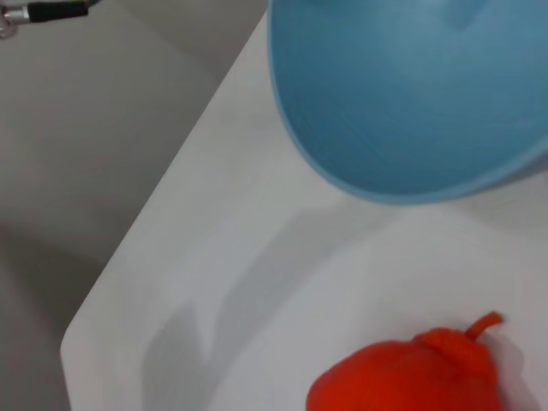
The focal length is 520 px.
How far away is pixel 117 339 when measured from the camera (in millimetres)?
532

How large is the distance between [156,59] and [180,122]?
0.494ft

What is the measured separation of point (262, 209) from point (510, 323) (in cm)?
23.6

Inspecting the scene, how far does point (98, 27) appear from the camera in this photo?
3.545ft

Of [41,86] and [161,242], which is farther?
[41,86]

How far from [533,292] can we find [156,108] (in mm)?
1063

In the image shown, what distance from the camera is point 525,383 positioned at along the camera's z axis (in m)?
0.229

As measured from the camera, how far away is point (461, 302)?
26.6cm

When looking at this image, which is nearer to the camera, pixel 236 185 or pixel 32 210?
pixel 236 185

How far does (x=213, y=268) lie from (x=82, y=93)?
2.663 ft

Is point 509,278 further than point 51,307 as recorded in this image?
No

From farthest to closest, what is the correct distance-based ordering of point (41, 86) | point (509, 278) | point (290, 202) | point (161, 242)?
point (41, 86) → point (161, 242) → point (290, 202) → point (509, 278)

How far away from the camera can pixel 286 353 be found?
34.3 cm

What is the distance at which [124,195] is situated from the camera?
1.249 meters

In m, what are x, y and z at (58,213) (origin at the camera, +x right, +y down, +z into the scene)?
(-0.510, 0.016, 1.206)

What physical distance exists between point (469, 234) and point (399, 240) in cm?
4.5

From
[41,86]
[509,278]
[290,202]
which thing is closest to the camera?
[509,278]

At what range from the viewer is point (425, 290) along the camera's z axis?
0.285 metres

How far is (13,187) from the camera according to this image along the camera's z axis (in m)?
1.147

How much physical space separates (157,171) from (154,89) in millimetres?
197

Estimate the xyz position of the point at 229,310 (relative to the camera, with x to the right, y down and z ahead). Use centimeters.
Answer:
(-4.0, 8.2, 41.1)

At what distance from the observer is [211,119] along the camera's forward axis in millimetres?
612

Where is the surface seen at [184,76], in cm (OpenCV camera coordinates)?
(-21.6, -29.5, 118.0)
